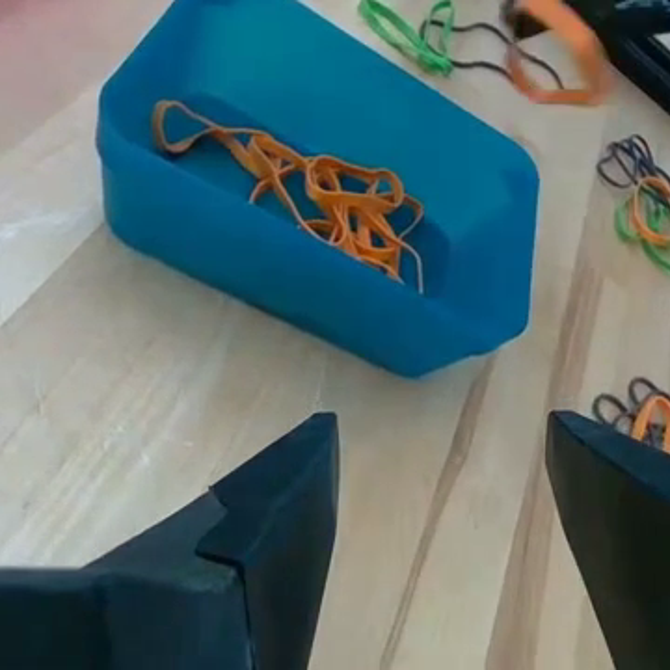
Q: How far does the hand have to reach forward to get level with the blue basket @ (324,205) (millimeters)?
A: 204
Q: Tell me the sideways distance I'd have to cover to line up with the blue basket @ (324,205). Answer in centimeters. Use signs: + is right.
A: -4.0
